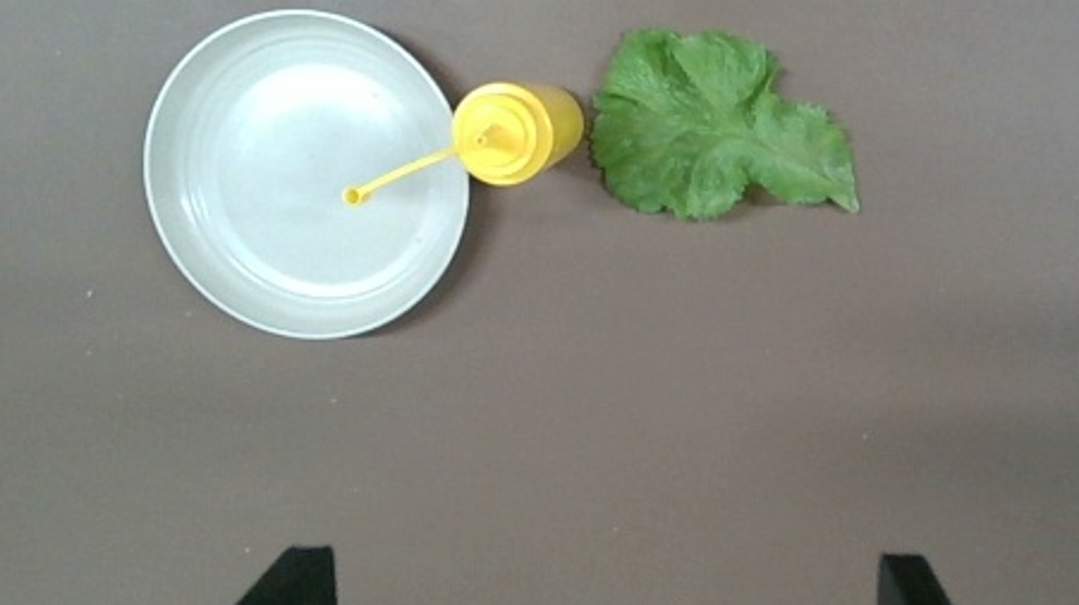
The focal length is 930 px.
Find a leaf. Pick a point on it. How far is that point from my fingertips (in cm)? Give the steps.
Where the fingertips would meet: at (614, 575), depth ≈ 16.4 cm
Leaf: at (695, 127), depth ≈ 55.6 cm
Forward = object depth − fingertip depth = 55.6 − 16.4 = 39.2 cm
Right of the fingertips ≈ 2.2 cm
Down from the fingertips ≈ -12.6 cm
Total distance = √(forward² + right² + down²) = √(39.2² + 2.2² + (-12.6)²) = 41.2 cm
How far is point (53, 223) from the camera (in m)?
0.59
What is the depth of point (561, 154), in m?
0.49
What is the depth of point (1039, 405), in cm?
58.5
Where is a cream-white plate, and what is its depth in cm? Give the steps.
Position in the image: (295, 104)
Opposite edges: (265, 15), (343, 336)
Span in pixels = √((343 − 265)² + (336 − 15)²) = 330 px
Physical span ≈ 19.7 cm
Distance from the camera = focal length × physical span / span in pixels = 930 × 19.7 / 330 = 55.5 cm
